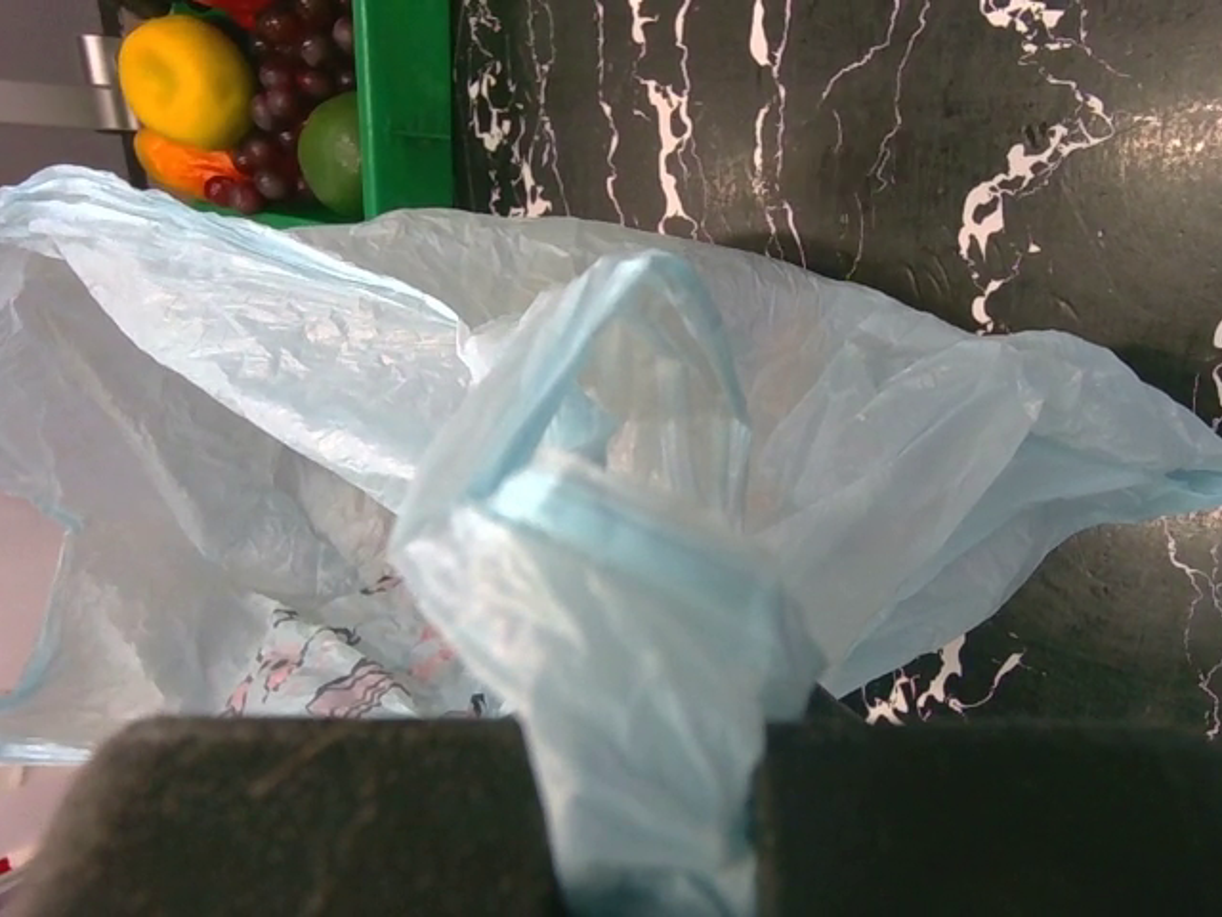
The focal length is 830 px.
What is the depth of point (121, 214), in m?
0.232
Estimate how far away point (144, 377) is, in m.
0.300
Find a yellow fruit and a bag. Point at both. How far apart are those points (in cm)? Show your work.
Yellow fruit: at (184, 67), depth: about 47.3 cm
Bag: at (230, 497), depth: about 33.1 cm
Difference across the image: about 26.7 cm
Depth difference = 47.3 - 33.1 = 14.2 cm
Straight-line distance = sqrt(difference across the image^2 + depth difference^2) = sqrt(26.7^2 + 14.2^2) = 30.2 cm
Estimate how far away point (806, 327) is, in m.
0.316
